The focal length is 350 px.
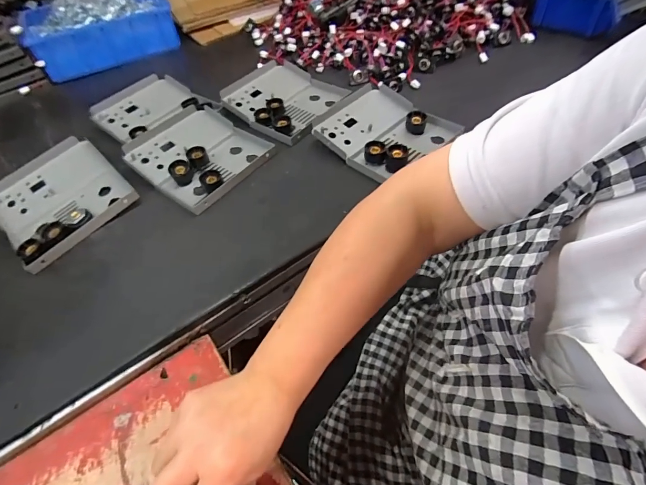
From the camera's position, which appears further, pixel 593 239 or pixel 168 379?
pixel 168 379

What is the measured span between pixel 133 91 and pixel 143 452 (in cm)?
58.9

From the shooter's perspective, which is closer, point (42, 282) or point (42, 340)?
point (42, 340)

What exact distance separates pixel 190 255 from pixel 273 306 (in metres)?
0.122

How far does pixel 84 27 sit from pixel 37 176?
0.417 meters

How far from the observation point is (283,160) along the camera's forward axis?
0.517 m

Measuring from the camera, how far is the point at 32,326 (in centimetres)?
39.2

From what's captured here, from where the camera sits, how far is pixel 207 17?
85.0 centimetres

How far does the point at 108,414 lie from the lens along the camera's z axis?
0.338 meters

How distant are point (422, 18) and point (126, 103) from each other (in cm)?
57.9

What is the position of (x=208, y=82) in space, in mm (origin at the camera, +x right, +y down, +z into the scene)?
(-259, -362, 803)

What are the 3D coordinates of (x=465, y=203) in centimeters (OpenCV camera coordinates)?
(10.0, -2.7, 24.8)

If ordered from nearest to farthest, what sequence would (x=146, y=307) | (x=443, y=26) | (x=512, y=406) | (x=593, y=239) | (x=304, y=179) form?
1. (x=593, y=239)
2. (x=512, y=406)
3. (x=146, y=307)
4. (x=304, y=179)
5. (x=443, y=26)

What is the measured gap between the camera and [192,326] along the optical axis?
372 mm

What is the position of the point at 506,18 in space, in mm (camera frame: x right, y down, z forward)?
(373, -454, 718)

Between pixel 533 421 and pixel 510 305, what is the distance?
75 mm

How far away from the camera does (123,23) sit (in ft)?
2.533

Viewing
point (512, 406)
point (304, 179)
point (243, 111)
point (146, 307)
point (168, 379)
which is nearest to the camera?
point (512, 406)

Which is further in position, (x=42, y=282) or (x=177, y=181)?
(x=177, y=181)

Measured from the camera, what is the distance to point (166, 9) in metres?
0.778

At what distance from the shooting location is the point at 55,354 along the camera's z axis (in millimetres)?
381

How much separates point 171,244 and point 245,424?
0.273 m

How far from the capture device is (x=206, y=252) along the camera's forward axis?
0.441 m
